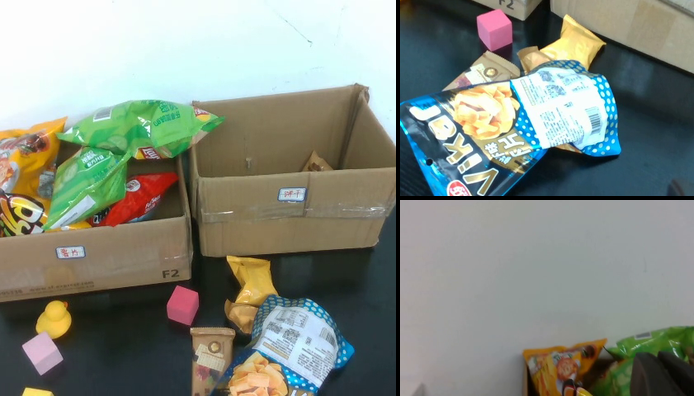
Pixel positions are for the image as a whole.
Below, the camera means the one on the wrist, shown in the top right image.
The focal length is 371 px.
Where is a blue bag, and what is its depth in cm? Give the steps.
Pixel: (516, 134)
Endpoints: (422, 171), (607, 81)
Apparent size = √((607 − 422)² + (171 − 81)²) = 206 px
Physical size ≈ 23.1 cm
Depth = focal length × physical size ÷ apparent size = 371 × 23.1 ÷ 206 = 41.6 cm
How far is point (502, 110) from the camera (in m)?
0.404
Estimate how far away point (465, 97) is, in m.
0.409
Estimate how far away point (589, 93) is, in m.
0.429
